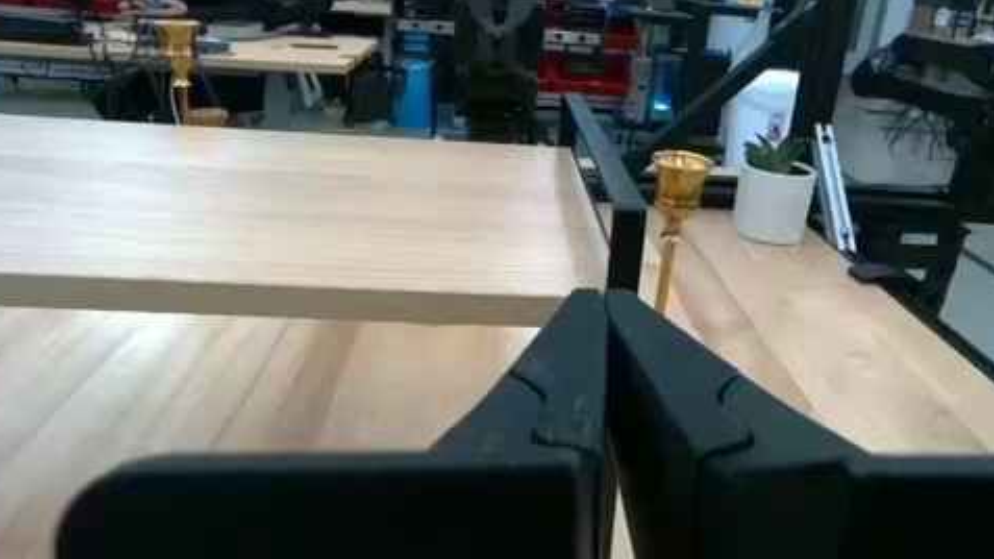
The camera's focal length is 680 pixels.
The gold candlestick located at <684, 169> is positioned to the gripper's right.
The gripper's remaining advance to be level with the gold candlestick located at <684, 169> is 232 millimetres.
